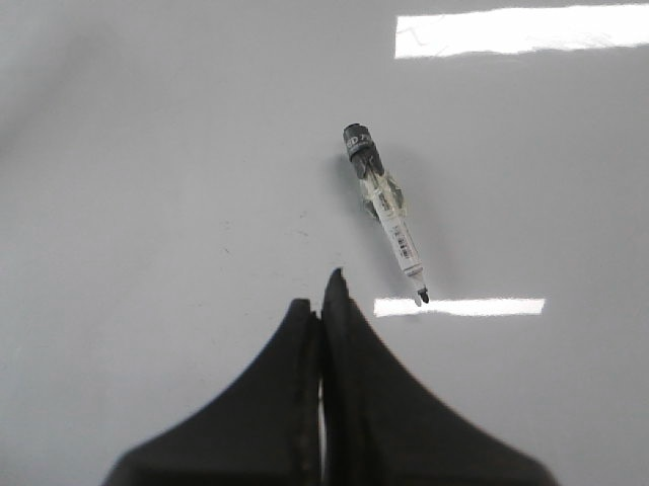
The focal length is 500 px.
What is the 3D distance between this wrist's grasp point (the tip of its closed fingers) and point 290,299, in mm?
238

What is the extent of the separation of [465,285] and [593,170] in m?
0.129

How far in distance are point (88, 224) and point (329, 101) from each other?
205 mm

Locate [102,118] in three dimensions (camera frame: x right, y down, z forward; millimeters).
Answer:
(-177, -82, 401)

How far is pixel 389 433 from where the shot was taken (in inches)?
2.43

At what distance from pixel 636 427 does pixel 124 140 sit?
1.365ft

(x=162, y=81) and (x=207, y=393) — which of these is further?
(x=162, y=81)

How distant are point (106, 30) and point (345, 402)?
17.19 inches

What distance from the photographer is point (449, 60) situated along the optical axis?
0.396m

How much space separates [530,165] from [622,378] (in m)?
0.156

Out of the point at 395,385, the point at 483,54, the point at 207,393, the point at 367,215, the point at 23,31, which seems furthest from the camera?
the point at 23,31

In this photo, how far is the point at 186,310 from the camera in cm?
35.5

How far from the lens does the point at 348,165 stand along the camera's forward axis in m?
0.379

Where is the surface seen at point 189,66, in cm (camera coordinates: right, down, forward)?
(-11.1, -12.7, 41.0)

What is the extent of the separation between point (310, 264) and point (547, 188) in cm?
18.1

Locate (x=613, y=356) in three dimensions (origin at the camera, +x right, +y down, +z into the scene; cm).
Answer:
(19.1, 9.0, 33.6)

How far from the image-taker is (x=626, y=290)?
0.347m

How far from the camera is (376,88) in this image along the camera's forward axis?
1.293 feet

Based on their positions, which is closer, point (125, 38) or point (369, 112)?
point (369, 112)

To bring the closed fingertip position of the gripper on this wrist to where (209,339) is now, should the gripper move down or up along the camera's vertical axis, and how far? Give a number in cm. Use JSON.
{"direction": "down", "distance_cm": 4.9}

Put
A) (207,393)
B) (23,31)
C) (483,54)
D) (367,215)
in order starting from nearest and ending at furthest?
(207,393)
(367,215)
(483,54)
(23,31)

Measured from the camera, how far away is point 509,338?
34.0cm

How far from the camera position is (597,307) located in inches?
13.56

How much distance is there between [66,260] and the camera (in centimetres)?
37.0

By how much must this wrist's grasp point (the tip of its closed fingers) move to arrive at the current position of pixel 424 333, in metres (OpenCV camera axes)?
(0.068, 0.043, 0.226)

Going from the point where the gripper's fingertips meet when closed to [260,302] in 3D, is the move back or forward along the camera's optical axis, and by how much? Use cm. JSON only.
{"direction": "forward", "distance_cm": 23.7}

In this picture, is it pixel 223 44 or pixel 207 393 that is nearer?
pixel 207 393
